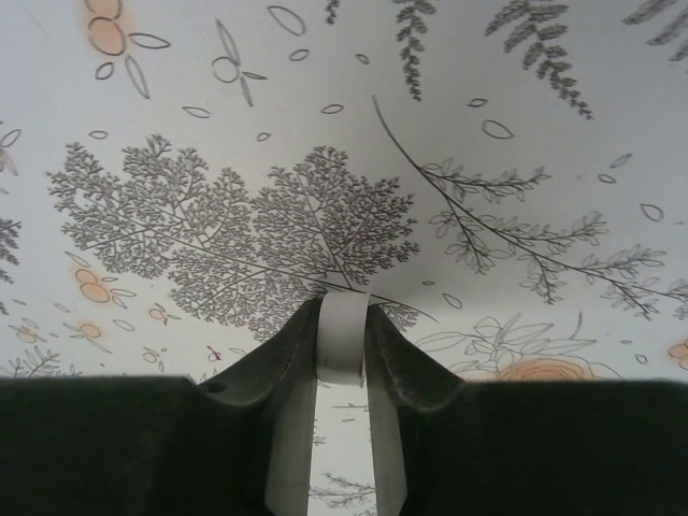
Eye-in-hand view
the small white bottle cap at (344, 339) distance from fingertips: 1.4 centimetres
